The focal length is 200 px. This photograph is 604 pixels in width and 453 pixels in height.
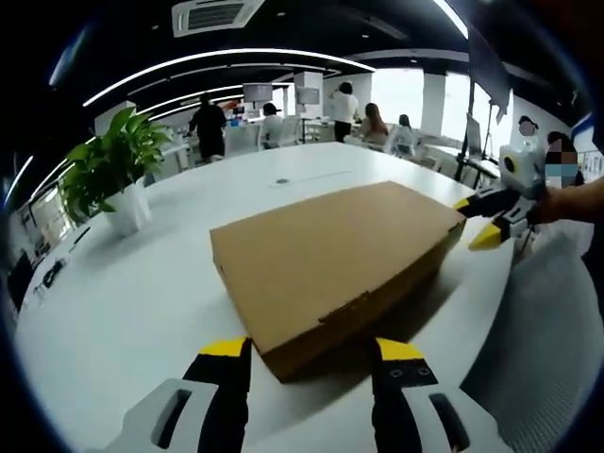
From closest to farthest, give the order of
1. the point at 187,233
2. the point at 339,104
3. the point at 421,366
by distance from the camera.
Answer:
the point at 421,366 < the point at 187,233 < the point at 339,104

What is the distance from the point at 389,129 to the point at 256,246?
2832 mm

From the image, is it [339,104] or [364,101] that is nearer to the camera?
[339,104]

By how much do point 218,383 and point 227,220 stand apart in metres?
0.385

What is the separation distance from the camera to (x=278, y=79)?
4738 millimetres

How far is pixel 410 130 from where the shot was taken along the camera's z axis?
2.262 m

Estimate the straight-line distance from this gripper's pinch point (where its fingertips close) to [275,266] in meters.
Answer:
0.049

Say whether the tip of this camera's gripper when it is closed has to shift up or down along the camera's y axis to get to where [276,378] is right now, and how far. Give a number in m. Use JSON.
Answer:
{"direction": "down", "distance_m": 0.078}

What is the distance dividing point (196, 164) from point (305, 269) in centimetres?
314.0

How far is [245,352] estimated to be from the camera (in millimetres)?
89

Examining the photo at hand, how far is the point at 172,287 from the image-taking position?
0.815ft

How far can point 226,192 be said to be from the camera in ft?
1.748

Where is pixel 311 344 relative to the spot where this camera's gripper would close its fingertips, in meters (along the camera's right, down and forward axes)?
(0.002, 0.017, 0.002)

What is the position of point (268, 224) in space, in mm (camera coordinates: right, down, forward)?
(-43, -22, 191)

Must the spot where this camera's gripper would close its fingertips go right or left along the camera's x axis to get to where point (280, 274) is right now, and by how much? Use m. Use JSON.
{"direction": "left", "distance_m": 0.020}

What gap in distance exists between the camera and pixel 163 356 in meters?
0.161

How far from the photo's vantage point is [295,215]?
0.202 meters

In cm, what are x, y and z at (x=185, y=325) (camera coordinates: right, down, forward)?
(-16.1, 9.8, 20.1)

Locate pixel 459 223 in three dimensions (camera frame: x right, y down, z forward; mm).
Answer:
(178, -29, 194)

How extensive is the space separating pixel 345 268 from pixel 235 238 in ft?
0.341

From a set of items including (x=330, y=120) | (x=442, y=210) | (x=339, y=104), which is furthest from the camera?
(x=330, y=120)

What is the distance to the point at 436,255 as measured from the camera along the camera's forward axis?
182mm

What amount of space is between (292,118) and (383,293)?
9.452ft

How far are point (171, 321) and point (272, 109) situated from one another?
2.967 m

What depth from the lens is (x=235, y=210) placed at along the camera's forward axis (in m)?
0.433

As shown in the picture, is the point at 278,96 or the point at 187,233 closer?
the point at 187,233

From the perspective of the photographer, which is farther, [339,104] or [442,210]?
[339,104]
